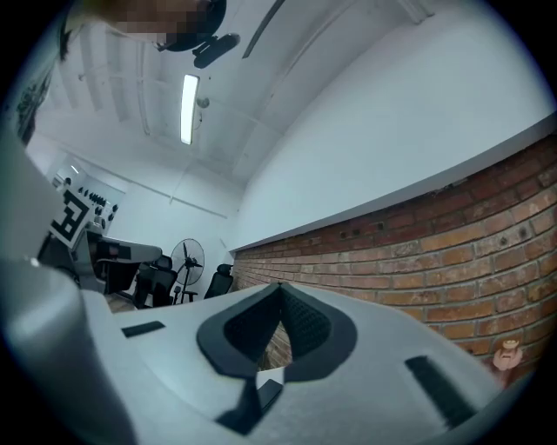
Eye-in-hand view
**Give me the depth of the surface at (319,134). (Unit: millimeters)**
916 mm.

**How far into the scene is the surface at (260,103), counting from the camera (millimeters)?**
1570 mm.

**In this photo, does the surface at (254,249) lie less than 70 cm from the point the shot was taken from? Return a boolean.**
False

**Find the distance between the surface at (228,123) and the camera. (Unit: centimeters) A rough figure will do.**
188 cm.

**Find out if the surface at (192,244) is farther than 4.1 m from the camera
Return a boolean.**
False

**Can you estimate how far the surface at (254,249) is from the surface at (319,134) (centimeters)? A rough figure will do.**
148 cm.

